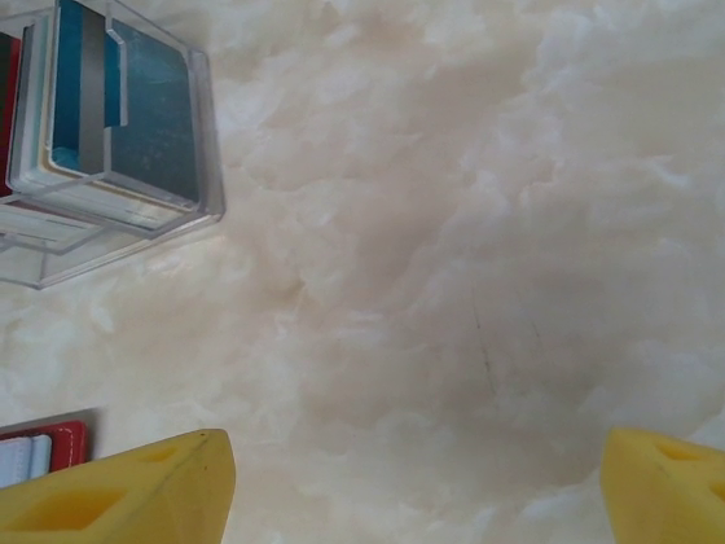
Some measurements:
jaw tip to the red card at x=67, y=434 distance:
6 inches.
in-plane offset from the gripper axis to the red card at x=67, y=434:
Left: 5 inches, down: 3 inches.
